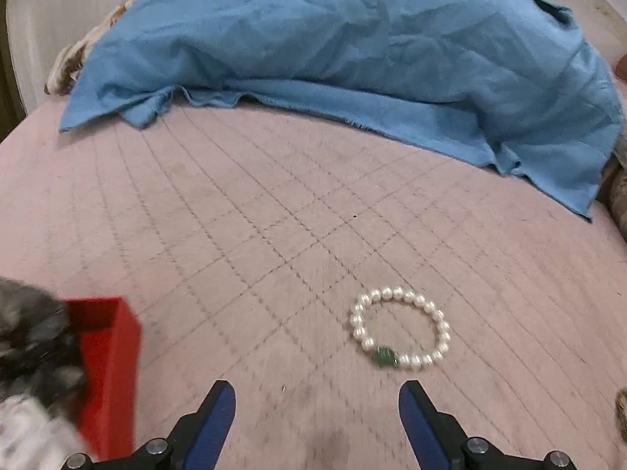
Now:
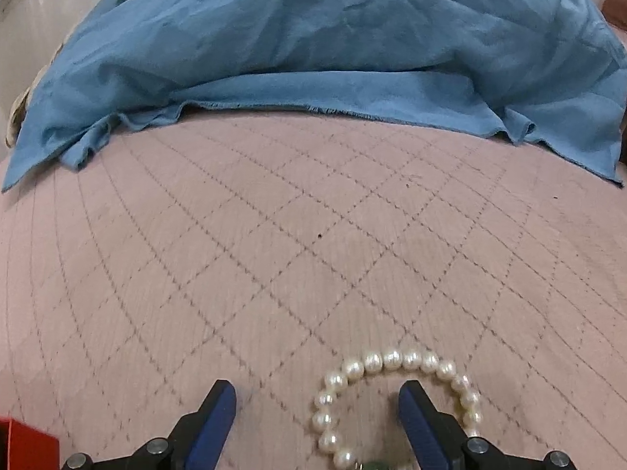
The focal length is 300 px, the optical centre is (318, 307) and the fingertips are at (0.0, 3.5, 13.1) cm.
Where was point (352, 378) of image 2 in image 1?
[374, 300]
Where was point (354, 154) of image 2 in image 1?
[379, 165]
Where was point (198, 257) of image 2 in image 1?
[272, 215]
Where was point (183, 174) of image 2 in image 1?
[249, 153]
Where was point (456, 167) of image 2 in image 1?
[451, 186]
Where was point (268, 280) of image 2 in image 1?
[321, 237]
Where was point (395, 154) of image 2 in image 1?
[408, 170]
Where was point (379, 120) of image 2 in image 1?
[398, 140]
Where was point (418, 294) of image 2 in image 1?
[414, 262]
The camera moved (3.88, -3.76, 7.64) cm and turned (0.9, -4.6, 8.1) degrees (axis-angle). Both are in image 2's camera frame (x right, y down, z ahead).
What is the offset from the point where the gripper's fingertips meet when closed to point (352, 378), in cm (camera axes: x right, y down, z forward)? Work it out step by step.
Match in image 1: (374, 300)
Lens distortion: small
Without the rotation = (374, 300) rotated by (-0.9, 4.6, -8.1) degrees = (398, 295)
Disparity in y = 295 - 378 = -83 px
Pixels from centre = 295 - 307 = -12 px
Depth = (focal length × move down - pixels from centre × move ahead) / disparity = (300 × (-3.76) - (-12) × 7.64) / (-83) = (-1128 - (-91.68)) / (-83) = -1036.32 / (-83) = 12.5 cm
Right of the camera = (x - centre x) × depth / focal length = (352 - 318) × 12.5 / 300 = 1.4 cm
Down from the camera = (y - centre y) × depth / focal length = (378 - 307) × 12.5 / 300 = 3.0 cm
From the fingertips = (right, down, depth) - fingertips = (1.4, 3.0, 12.5) - (0.0, 3.5, 13.1) = (1.4, -0.5, -0.6) cm
Would the fingertips close on that exact spot? yes
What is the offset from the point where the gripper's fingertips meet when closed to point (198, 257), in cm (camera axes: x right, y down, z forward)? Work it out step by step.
Match in image 1: (272, 215)
Lens distortion: small
Without the rotation = (272, 215) rotated by (-0.9, 4.6, -8.1) degrees = (285, 227)
Disparity in x = 285 - 198 = 87 px
Pixels from centre = 285 - 318 = -33 px
Depth = (focal length × move right - pixels from centre × move ahead) / disparity = (300 × 3.88 - (-33) × 7.64) / 87 = (1164 - (-252.12)) / 87 = 1416.12 / 87 = 16.3 cm
Right of the camera ≈ -6.9 cm
Down from the camera ≈ -2.9 cm
From the fingertips = (right, down, depth) - fingertips = (-6.9, -2.9, 16.3) - (0.0, 3.5, 13.1) = (-6.9, -6.4, 3.2) cm
Would the fingertips close on that exact spot? no
